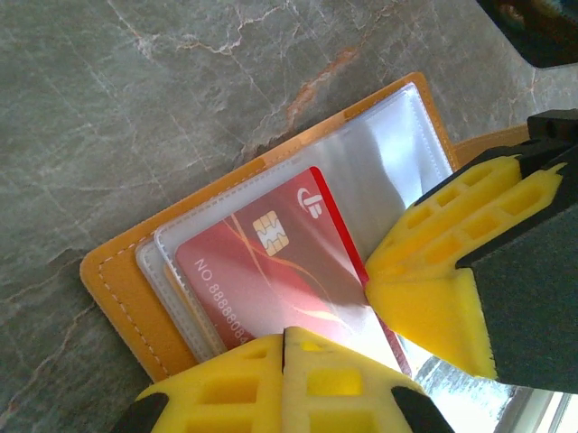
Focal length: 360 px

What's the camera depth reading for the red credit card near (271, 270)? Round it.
Its depth is about 10 centimeters.
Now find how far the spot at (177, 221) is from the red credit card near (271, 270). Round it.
Roughly 3 centimeters in a straight line.
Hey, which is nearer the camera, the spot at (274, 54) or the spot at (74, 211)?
Closer: the spot at (74, 211)
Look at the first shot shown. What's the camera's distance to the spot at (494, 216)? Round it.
10 centimeters or so.
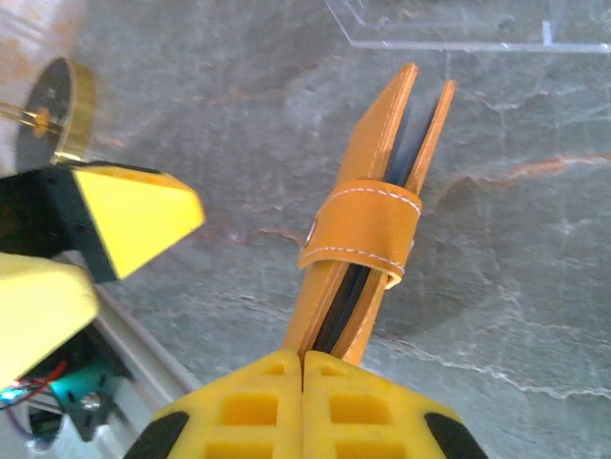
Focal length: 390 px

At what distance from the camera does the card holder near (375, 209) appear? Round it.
The depth is 10 centimeters.
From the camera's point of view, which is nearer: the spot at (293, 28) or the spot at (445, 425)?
The spot at (445, 425) is closer.
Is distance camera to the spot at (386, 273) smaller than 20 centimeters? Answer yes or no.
yes
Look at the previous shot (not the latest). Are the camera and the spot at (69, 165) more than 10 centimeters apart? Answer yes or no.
no
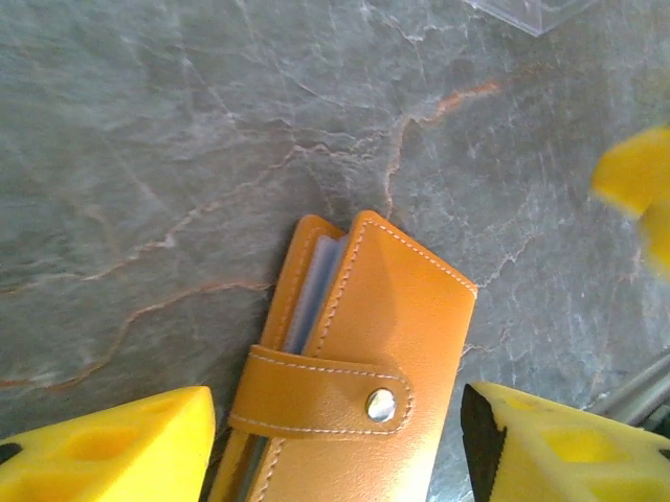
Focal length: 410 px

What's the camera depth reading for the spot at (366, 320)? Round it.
Around 12 centimeters.
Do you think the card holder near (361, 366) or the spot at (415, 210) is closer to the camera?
I'd say the card holder near (361, 366).
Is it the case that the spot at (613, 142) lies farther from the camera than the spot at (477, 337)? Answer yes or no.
yes
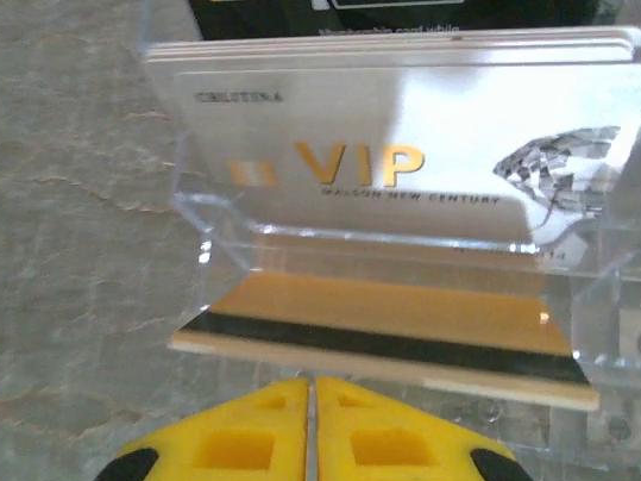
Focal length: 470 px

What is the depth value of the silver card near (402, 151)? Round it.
9 centimeters or so.
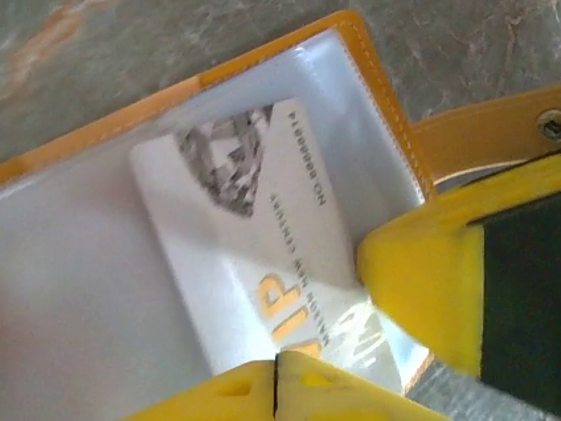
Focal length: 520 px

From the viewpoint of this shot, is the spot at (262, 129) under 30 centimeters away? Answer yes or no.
yes
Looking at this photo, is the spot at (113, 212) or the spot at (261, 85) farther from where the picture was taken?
The spot at (261, 85) is further.
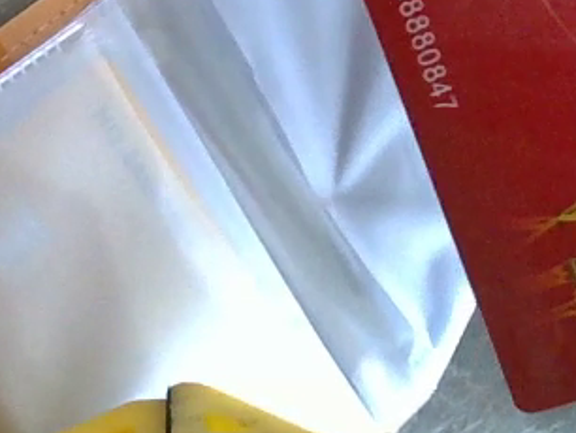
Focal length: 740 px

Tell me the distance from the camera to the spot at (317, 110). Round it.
Estimated at 14 centimeters.
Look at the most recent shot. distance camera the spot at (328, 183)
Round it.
The depth is 14 centimeters.
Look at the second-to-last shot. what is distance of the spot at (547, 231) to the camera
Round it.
Close to 10 centimeters.
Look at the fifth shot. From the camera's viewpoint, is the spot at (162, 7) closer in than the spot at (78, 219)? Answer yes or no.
no
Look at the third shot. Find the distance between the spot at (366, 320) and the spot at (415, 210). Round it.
Best guess: 6 centimeters.
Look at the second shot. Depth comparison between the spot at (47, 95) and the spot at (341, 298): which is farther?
The spot at (47, 95) is further away.
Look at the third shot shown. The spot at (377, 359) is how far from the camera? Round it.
Its depth is about 12 centimeters.
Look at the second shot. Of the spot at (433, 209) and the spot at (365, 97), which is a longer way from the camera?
It would be the spot at (365, 97).
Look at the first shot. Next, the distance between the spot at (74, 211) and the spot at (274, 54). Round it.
Approximately 8 centimeters.
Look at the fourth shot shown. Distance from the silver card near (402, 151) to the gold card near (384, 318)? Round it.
My estimate is 4 centimeters.
